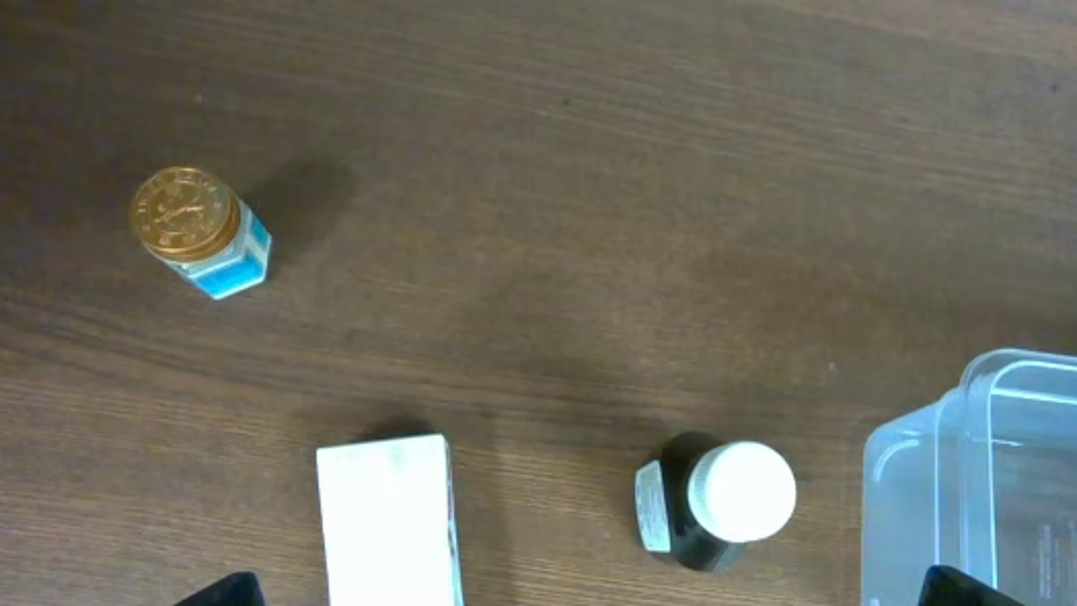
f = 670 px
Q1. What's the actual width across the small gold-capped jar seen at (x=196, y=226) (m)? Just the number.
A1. 0.039

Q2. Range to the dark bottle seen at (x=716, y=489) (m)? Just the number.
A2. 0.201

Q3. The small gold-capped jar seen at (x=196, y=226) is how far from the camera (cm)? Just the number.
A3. 26.6

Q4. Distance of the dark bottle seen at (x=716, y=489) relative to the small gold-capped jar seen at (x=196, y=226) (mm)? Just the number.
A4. 227

